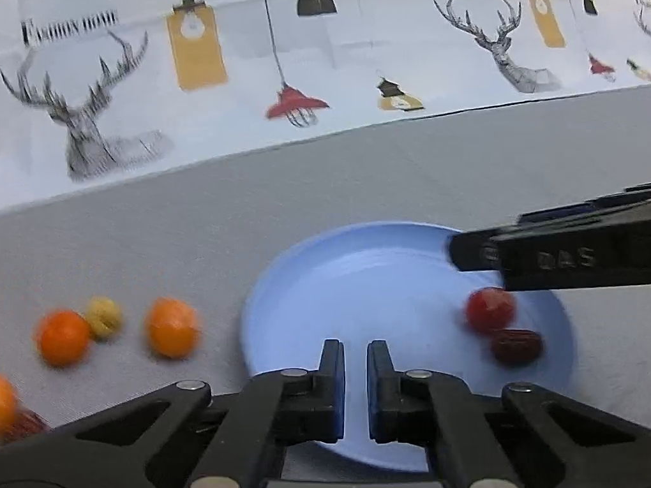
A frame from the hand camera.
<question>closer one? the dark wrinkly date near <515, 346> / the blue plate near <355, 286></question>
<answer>The dark wrinkly date</answer>
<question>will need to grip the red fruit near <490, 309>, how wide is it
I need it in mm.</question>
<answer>33 mm</answer>
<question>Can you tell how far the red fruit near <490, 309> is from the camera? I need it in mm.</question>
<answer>282 mm</answer>
